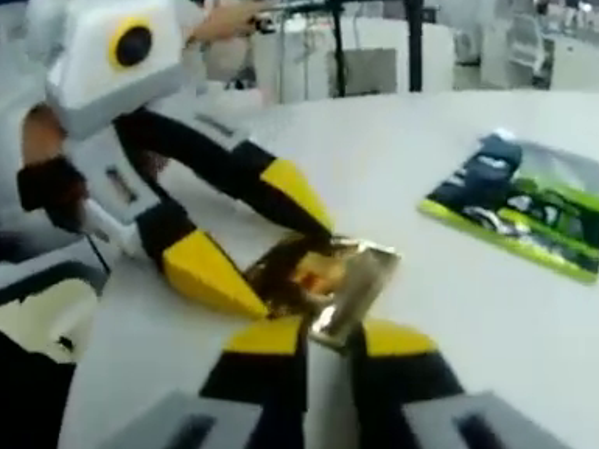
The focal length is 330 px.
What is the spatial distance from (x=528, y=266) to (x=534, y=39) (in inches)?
134.74

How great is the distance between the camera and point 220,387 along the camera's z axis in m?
0.077

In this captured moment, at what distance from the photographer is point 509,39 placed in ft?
8.076

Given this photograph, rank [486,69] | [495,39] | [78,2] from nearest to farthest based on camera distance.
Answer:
[78,2] < [495,39] < [486,69]

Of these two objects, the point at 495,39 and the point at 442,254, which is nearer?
the point at 442,254

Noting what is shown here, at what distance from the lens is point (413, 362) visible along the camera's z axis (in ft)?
0.275

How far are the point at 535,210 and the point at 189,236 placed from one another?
0.199 metres

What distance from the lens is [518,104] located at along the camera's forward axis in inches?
13.47

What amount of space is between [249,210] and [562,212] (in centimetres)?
20.8

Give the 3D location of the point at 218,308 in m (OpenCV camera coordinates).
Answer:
(-0.038, 0.040, 0.146)

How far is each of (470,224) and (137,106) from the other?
0.202 m

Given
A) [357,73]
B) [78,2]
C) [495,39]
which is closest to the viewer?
[78,2]

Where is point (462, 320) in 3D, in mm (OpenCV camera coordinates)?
(69, 44, 126)

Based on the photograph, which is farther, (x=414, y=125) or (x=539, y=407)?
(x=414, y=125)

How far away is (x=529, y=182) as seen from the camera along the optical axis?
19.3cm

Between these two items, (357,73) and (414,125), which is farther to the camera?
(357,73)

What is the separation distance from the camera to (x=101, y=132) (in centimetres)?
14.7

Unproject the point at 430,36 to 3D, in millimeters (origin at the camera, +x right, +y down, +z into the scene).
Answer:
(763, -1103, 1583)

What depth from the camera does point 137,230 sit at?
0.136 metres

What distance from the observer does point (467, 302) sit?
13.3cm

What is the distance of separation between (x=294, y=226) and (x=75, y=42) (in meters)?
0.150

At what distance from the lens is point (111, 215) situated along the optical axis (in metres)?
0.133

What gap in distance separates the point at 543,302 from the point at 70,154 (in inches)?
9.62
